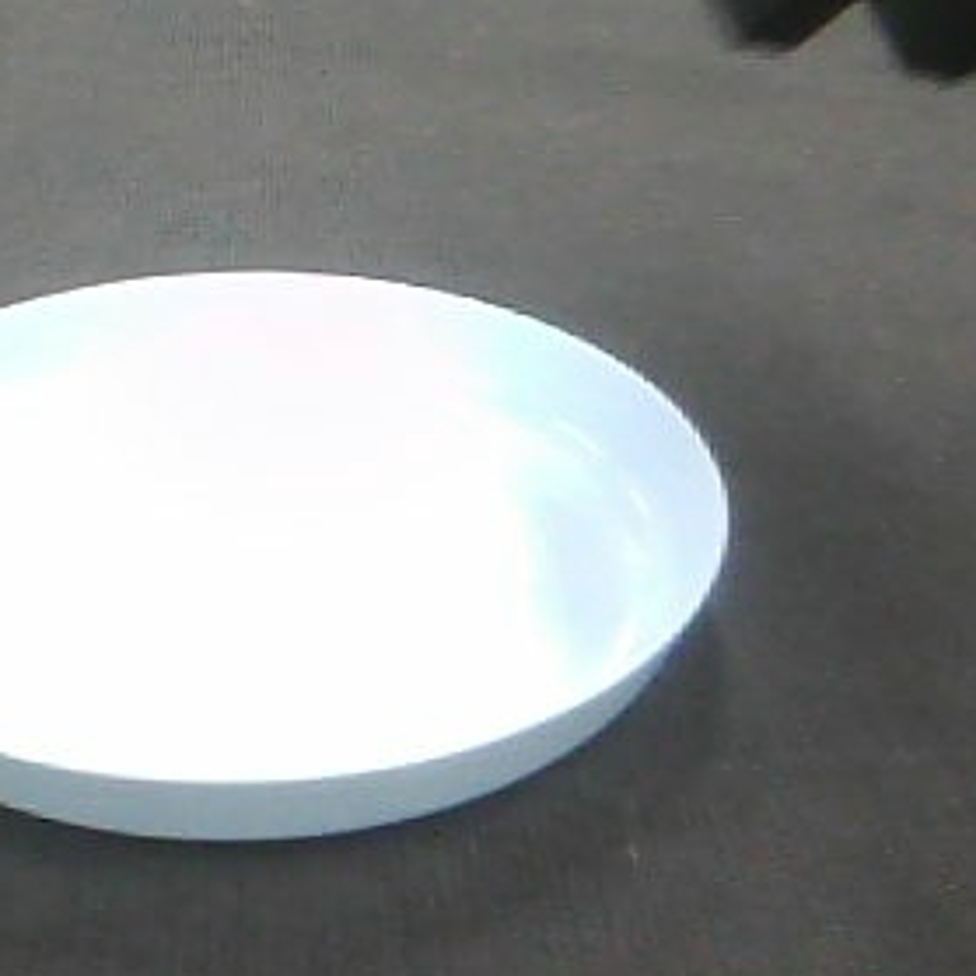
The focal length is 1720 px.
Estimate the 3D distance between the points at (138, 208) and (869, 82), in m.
0.28
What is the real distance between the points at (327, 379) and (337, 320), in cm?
1.5
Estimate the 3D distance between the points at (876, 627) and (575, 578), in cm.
5.6
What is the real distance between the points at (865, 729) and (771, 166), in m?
0.29
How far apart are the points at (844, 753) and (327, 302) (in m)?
0.17
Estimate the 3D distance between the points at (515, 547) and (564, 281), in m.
0.14
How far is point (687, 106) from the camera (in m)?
0.61
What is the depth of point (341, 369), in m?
0.41
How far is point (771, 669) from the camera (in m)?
0.31
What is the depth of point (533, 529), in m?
0.35
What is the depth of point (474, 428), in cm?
38.4
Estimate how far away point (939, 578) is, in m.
0.34
